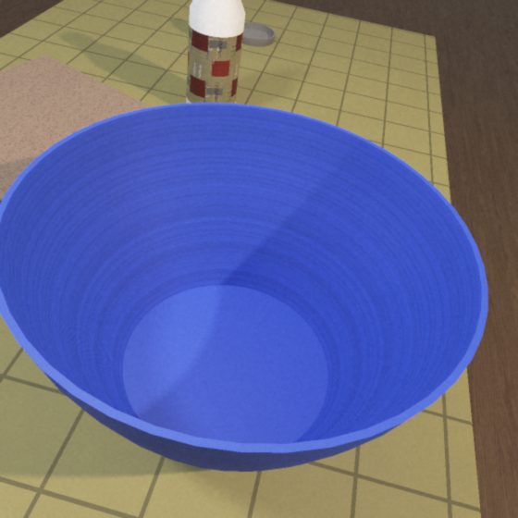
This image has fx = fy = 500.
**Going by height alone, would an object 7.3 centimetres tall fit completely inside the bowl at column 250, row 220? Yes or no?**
yes

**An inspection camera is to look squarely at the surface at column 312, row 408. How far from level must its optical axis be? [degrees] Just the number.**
90

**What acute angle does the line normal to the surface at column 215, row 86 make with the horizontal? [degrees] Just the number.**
0

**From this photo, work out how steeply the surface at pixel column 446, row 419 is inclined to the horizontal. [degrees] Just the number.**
0

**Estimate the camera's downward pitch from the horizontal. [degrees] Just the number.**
44

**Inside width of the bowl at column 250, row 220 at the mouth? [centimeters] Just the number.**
24.0

